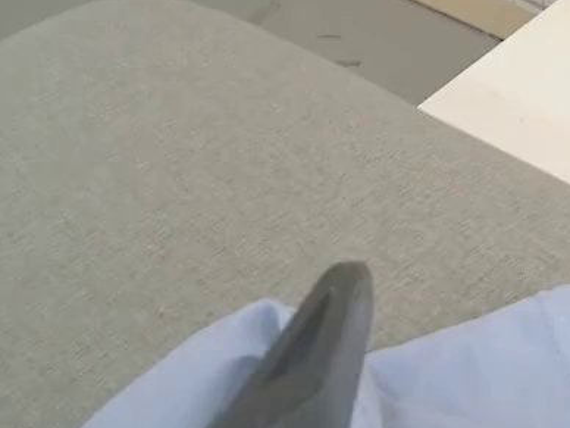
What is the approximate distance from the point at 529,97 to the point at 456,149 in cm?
37.1

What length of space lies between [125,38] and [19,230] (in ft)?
0.534

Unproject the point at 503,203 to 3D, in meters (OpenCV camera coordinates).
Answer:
(0.094, -0.005, 0.305)

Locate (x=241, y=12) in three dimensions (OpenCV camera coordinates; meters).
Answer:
(-0.058, -0.304, 1.153)

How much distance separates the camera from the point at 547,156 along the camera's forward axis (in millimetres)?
608

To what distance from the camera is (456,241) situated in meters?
0.295

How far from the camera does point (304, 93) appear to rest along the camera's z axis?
1.294 feet

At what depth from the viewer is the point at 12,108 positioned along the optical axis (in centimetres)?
44.7

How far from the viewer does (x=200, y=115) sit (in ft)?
1.305

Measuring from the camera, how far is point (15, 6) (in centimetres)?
133.2

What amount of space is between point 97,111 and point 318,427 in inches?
14.15

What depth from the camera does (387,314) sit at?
0.905 feet

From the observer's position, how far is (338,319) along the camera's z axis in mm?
95

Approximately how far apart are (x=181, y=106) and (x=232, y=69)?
0.039 metres

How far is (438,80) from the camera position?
0.925 meters

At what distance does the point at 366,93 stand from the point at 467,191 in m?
0.096

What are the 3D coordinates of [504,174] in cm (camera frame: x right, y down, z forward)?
(10.0, -1.8, 32.1)
